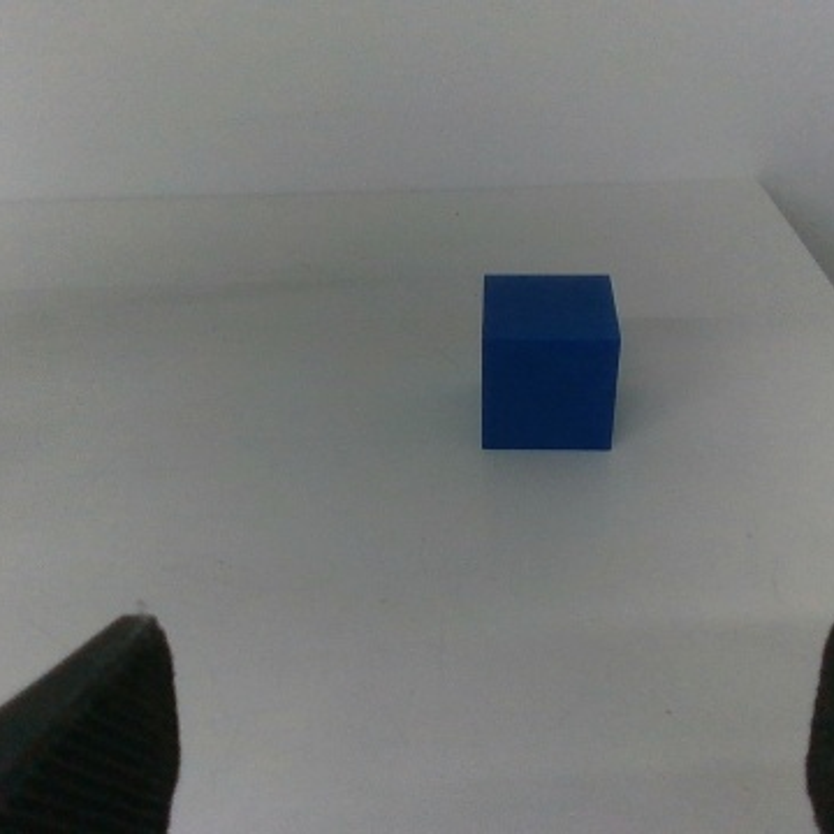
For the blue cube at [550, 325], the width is 4.7 cm.
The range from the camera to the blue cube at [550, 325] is 37.2 cm.
